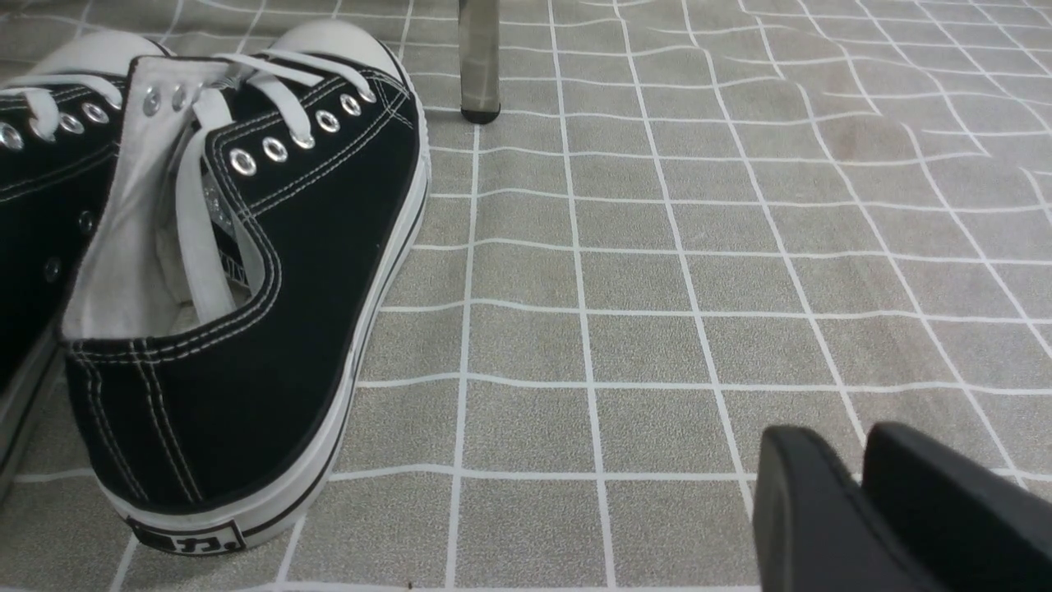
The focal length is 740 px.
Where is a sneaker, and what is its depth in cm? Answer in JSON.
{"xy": [260, 220], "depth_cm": 24.4}
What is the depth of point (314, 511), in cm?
23.7
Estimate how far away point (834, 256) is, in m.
0.346
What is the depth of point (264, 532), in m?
0.225
